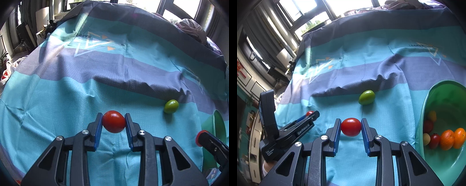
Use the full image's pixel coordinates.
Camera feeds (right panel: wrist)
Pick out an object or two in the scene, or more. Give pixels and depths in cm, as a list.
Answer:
- green bowl (421, 114): 9.3 cm
- green fruit (367, 97): 21.2 cm

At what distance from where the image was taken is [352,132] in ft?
0.35

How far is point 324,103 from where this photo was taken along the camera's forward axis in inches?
10.98

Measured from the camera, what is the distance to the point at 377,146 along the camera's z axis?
0.07 m

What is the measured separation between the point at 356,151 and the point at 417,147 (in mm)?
127

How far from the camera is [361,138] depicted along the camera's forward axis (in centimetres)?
18.4

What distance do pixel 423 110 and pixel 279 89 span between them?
270.9cm

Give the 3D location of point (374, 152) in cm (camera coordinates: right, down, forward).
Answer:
(2.0, 4.7, 6.5)

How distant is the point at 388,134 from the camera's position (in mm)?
165

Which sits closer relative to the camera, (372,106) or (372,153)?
(372,153)

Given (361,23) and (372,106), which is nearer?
(372,106)

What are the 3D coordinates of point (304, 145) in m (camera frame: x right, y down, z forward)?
(-0.045, 0.046, 0.068)

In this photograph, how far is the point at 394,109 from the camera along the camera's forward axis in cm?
18.2

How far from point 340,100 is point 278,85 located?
244.5cm

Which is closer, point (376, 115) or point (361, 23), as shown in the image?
point (376, 115)

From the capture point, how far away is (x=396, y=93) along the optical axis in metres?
0.19

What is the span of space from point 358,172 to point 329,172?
0.211 feet

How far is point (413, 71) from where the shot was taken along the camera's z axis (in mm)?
222
